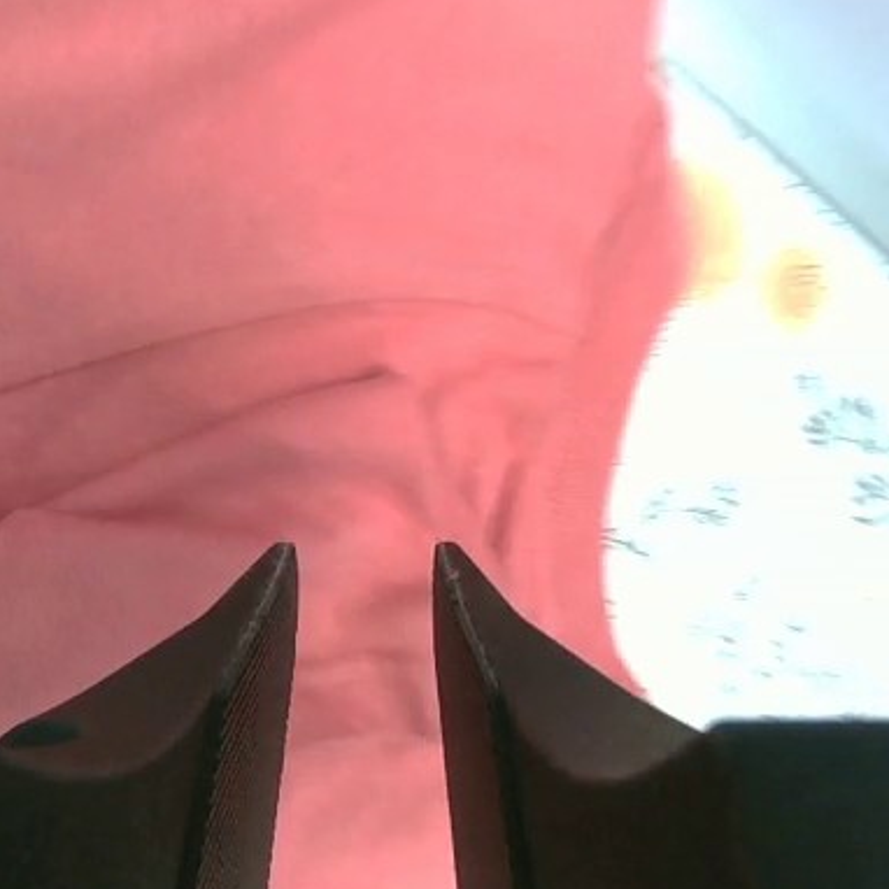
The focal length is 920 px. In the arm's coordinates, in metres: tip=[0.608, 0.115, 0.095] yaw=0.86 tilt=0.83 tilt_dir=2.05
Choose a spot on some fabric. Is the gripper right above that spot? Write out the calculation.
Fabric: at (82, 259)
Spot straight below the gripper: (252, 494)
Gap right in the picture ≈ -0.037 m
Gap up in the picture ≈ 0.052 m
Picture right, in the arm's axes = (cos(yaw), sin(yaw)) = (cos(0.86), sin(0.86)) = (0.652, 0.758)
Picture up, in the arm's axes = (-sin(yaw), cos(yaw)) = (-0.758, 0.652)
Move = gap right × picture right + gap up × picture up = -0.037 × (0.652, 0.758) + 0.052 × (-0.758, 0.652) = (-0.064, 0.006) m
Target = tip + move = (0.608, 0.115) + (-0.064, 0.006) = (0.544, 0.121) m
Distance to move = √((-0.064)² + 0.006²) = 0.064 m
Lined up (within 0.02 m)? 0.064 ≥ 0.02, so no
